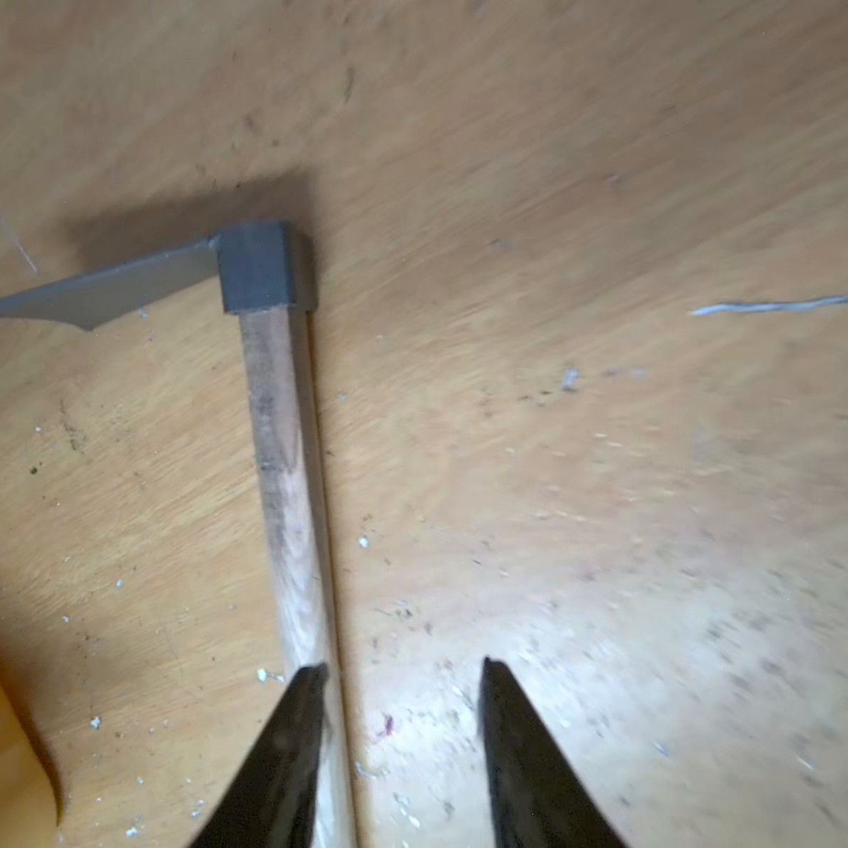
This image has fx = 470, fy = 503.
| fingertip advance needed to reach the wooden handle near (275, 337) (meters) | 0.116 |
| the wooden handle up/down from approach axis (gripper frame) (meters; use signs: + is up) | 0.032 |
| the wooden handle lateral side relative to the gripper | left |
